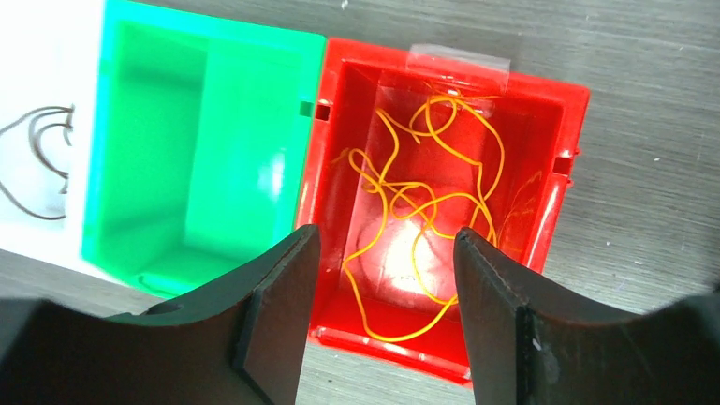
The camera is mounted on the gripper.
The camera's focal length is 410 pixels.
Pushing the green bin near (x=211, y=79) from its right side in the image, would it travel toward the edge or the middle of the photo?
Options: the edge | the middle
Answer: the edge
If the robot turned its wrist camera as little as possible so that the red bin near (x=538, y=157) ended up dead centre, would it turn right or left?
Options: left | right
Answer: right
